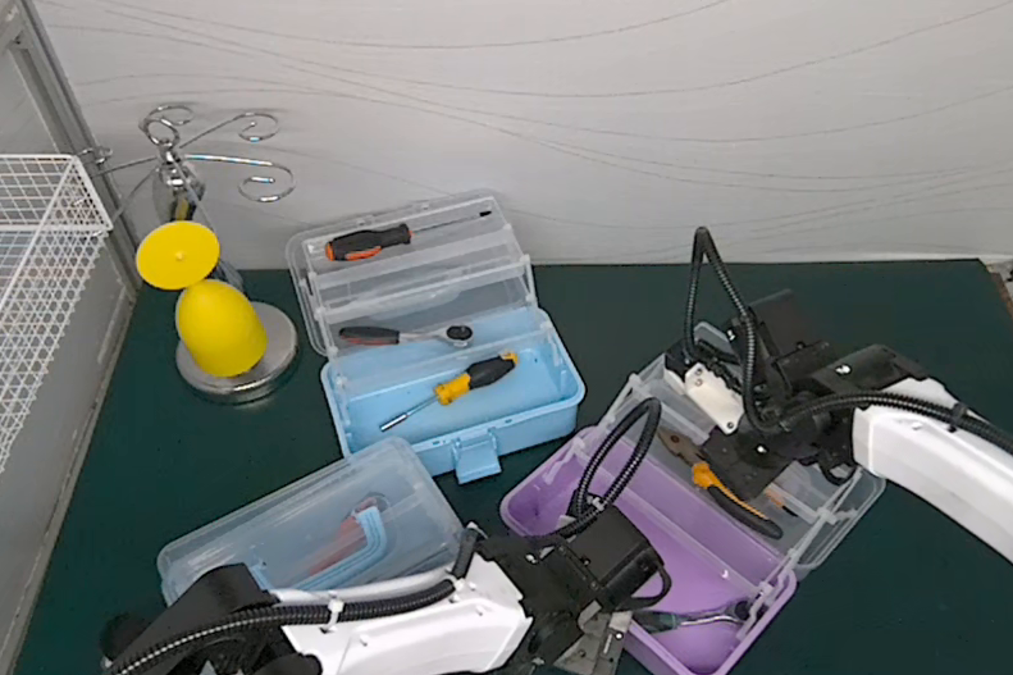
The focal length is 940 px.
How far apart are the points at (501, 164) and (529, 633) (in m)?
0.671
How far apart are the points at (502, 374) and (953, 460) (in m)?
0.620
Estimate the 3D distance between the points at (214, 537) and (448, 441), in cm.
24.8
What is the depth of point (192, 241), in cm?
87.7
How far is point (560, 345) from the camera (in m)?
1.070
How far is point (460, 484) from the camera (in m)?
1.024
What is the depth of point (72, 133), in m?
1.057
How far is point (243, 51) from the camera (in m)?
1.015
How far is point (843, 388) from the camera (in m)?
0.652
